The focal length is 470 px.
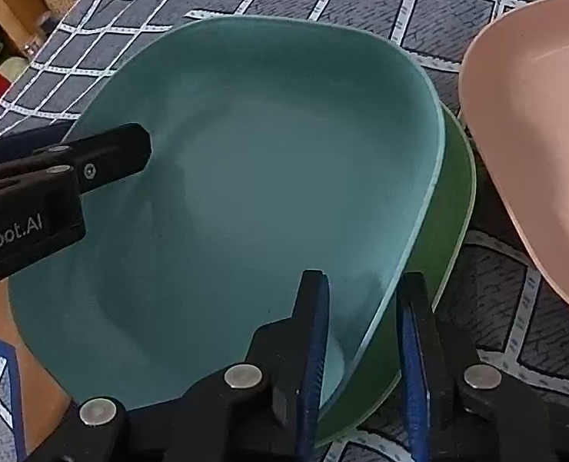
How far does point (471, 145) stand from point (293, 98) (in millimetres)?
66

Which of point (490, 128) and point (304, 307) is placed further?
point (490, 128)

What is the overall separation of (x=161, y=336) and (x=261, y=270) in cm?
4.3

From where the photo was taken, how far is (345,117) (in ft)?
0.52

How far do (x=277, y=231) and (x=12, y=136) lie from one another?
0.369 ft

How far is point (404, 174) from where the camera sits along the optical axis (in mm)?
145

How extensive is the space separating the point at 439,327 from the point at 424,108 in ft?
0.23

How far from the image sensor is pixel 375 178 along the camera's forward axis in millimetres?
151

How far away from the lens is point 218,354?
0.505 ft

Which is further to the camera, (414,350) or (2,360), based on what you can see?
(2,360)

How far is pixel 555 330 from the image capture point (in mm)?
128

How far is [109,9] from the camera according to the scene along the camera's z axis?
0.31m

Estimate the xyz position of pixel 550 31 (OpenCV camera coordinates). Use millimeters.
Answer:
(107, -80, 158)

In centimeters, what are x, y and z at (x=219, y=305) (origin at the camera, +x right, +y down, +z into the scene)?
(-2.3, 2.6, 16.1)

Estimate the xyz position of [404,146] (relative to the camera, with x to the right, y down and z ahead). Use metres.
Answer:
(0.038, -0.027, 0.145)

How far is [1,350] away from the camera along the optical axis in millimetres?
207

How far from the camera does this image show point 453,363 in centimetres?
8.2

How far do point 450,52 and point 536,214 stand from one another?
93 millimetres

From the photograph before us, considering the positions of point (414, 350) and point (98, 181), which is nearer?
point (414, 350)

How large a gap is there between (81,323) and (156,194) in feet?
0.19

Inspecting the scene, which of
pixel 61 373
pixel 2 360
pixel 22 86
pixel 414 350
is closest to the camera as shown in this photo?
pixel 414 350

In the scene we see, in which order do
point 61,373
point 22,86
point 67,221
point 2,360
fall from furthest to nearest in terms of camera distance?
point 22,86 → point 2,360 → point 61,373 → point 67,221

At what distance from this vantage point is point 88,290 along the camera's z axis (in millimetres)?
166
